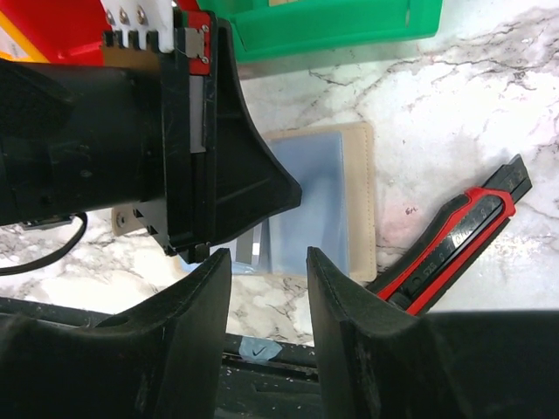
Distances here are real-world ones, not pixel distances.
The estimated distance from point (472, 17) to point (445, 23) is 0.6 inches.
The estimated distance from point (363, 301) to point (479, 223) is 5.7 inches.
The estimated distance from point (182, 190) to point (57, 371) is 3.9 inches.
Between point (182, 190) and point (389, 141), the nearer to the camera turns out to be point (182, 190).
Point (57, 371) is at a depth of 1.5 inches.
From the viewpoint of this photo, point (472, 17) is 7.6 inches away.
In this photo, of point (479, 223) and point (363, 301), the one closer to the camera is point (363, 301).
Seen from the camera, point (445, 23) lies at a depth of 7.8 inches.
